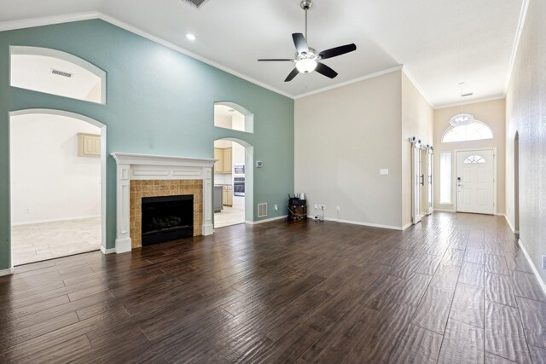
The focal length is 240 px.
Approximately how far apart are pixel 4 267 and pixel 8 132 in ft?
5.32

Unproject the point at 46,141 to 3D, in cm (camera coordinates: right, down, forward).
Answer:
(-585, -106, 608)

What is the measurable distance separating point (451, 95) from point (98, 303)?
30.3 ft

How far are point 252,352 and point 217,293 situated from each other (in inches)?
35.8

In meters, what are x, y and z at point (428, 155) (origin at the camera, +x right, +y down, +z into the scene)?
(5.02, -0.85, 7.59)

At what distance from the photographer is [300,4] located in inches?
128

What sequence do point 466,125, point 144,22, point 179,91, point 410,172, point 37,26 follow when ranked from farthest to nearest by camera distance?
point 466,125
point 410,172
point 179,91
point 144,22
point 37,26

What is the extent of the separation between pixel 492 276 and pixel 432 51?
13.5 feet

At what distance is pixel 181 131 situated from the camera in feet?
14.9

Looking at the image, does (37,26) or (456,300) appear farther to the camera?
(37,26)

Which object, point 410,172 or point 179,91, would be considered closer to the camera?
point 179,91

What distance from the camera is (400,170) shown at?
5172 millimetres

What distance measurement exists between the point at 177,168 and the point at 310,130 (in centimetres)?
393

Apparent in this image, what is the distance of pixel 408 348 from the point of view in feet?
5.28

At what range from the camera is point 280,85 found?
20.6 feet

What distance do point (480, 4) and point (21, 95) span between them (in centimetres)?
625

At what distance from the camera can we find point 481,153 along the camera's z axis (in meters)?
7.50

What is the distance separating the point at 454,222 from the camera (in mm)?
6172

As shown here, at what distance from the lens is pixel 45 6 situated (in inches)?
114

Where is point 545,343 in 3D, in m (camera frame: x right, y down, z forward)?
(1.92, 1.14, 1.66)

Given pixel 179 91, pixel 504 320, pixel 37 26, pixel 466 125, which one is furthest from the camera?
pixel 466 125

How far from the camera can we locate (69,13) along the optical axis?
3.22 m

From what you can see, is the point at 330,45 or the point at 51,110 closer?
the point at 51,110
